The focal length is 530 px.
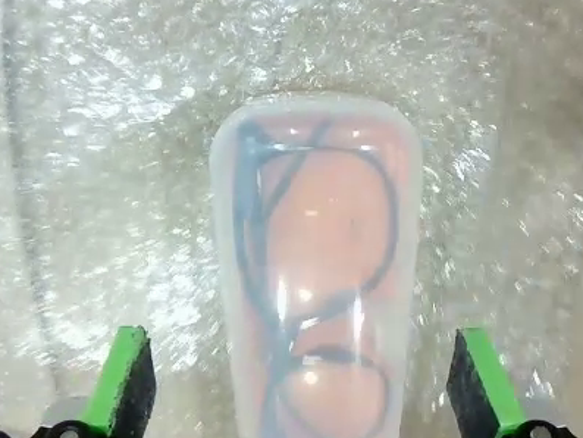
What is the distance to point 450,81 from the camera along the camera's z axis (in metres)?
0.166

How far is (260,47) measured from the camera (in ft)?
0.540

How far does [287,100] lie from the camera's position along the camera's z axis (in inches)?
6.35

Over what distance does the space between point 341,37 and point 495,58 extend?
0.171ft

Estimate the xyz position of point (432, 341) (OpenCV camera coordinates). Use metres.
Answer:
(0.053, 0.046, 0.192)

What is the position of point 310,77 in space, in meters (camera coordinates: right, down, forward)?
(0.006, -0.046, 0.167)

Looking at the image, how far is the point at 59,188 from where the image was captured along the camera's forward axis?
0.186 metres

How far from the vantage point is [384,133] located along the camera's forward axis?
15.4 cm

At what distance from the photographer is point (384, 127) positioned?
0.154m

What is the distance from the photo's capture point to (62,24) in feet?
0.533

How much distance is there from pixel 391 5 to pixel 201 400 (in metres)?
0.175

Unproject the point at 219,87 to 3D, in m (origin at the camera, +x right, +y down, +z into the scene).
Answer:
(-0.024, -0.043, 0.170)

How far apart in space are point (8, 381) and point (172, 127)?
0.155m

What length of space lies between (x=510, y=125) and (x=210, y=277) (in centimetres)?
12.1

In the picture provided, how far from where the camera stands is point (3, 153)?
18.1 cm

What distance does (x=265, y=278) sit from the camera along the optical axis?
0.568 ft

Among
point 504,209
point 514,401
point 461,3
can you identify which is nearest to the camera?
point 514,401

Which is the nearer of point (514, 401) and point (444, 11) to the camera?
point (514, 401)

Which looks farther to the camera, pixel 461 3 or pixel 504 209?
pixel 504 209

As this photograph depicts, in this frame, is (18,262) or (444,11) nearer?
(444,11)

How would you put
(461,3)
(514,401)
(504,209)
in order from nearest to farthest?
(514,401) → (461,3) → (504,209)

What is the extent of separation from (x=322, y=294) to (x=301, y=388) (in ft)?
0.134

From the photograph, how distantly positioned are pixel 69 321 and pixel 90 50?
0.111m
